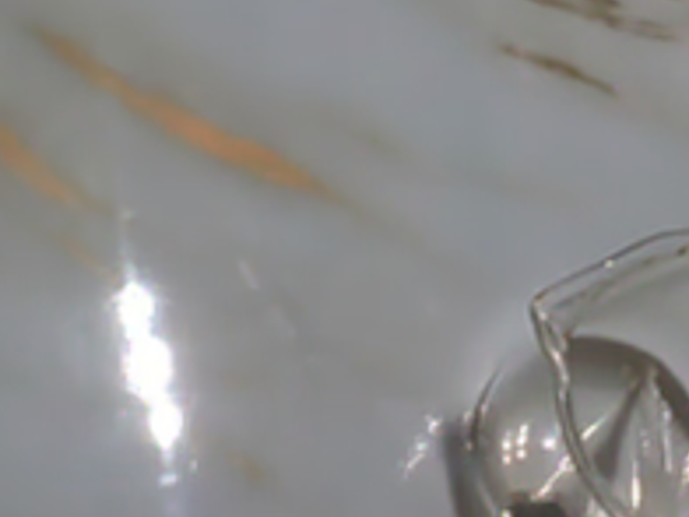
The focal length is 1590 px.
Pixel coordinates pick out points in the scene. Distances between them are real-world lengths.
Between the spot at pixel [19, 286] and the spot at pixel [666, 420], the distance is 5 inches.
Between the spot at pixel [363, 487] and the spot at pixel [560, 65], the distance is 4 inches.
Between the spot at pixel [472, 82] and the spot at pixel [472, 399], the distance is 3 inches.
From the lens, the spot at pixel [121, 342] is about 13 inches away.
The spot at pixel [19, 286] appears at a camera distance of 13 inches.
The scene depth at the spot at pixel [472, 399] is 13 inches.
